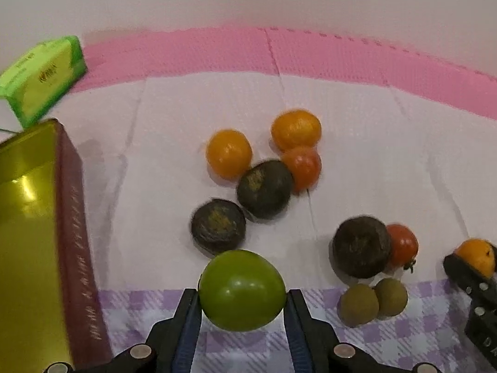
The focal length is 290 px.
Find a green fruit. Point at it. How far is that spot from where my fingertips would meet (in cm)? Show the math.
Where the fingertips would meet: at (242, 298), depth ≈ 13.1 cm
Green fruit: at (240, 288), depth ≈ 10.7 cm
Forward = object depth − fingertip depth = 10.7 − 13.1 = -2.4 cm
Right of the fingertips ≈ -0.1 cm
Down from the fingertips ≈ -1.0 cm
Total distance = √(forward² + right² + down²) = √((-2.4)² + (-0.1)² + (-1.0)²) = 2.6 cm
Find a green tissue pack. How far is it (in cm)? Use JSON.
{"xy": [14, 100], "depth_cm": 21.4}
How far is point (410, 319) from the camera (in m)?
0.166
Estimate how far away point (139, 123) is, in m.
0.249
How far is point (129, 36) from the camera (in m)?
0.356
